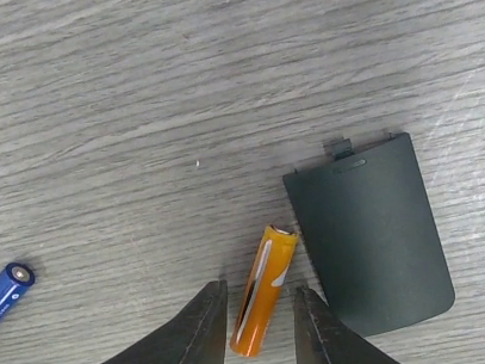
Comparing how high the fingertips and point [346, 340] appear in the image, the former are higher.
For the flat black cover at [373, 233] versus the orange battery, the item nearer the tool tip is the orange battery.
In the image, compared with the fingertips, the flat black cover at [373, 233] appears higher.
